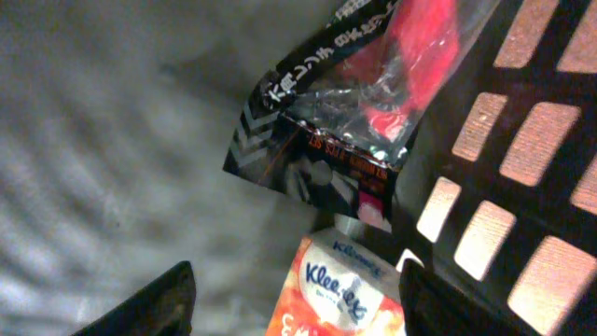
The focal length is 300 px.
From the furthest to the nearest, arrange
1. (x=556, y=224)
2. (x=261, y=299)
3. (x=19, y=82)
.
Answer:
1. (x=261, y=299)
2. (x=19, y=82)
3. (x=556, y=224)

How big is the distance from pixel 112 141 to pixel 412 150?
125 millimetres

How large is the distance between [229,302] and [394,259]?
0.084m

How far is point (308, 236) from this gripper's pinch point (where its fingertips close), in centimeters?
3.9

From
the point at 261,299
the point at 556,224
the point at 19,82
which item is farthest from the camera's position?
the point at 261,299

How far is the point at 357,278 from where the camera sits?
11.5 cm

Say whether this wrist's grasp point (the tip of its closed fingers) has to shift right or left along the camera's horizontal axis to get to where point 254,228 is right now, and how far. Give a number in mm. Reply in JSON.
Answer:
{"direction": "left", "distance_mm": 20}

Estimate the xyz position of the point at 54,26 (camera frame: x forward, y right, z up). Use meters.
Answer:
(0.103, -0.084, 0.049)

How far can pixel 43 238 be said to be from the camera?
0.126 meters

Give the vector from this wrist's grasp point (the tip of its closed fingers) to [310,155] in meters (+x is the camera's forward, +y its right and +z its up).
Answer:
(0.024, 0.005, 0.039)

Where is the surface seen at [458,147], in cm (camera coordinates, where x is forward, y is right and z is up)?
(12.0, 6.4, 0.9)

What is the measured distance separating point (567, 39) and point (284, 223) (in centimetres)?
12.2

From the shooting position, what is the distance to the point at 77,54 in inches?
4.19

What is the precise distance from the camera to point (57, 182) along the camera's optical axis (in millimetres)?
119

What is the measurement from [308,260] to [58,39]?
0.123 metres

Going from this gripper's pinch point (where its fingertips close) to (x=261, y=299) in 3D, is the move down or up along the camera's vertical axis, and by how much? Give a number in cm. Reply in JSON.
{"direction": "down", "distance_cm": 3.3}

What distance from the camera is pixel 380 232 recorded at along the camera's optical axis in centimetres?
14.4

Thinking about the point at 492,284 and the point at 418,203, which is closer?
the point at 492,284

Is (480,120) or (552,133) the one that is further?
(480,120)

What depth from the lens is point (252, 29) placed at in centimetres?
11.3

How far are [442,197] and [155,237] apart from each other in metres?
0.125

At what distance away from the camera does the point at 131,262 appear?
0.448 ft

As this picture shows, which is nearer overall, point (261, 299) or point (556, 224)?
point (556, 224)

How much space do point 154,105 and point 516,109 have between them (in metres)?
0.131

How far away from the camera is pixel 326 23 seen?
117mm

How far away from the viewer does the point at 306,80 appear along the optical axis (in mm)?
104

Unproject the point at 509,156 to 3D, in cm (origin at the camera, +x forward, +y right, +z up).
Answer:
(10.2, 7.1, 0.4)
